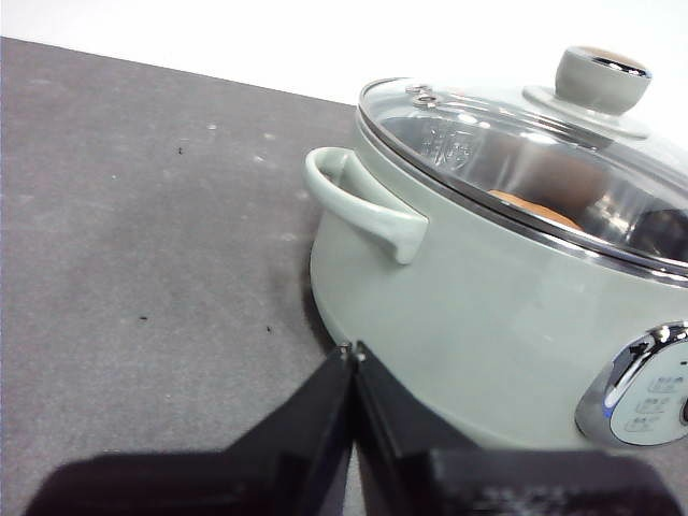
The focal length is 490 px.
Depth comparison between the spot at pixel (163,139) and the spot at pixel (432,48): which is farther? Reply in plain English.
Answer: Seen from the camera, of the spot at pixel (163,139) and the spot at pixel (432,48) the further one is the spot at pixel (432,48).
Going by depth from the camera, is the spot at pixel (522,381) the nearer one relative to the spot at pixel (221,41)?
Answer: Yes
Camera distance of the spot at pixel (395,182)? Reply in plain English.
Answer: The depth of the spot at pixel (395,182) is 23.2 centimeters.
Quick check: how far is the spot at pixel (448,332) from the spot at pixel (432,48)? Reply in plain English.
Answer: Between the spot at pixel (448,332) and the spot at pixel (432,48), the distance is 64.1 centimeters.
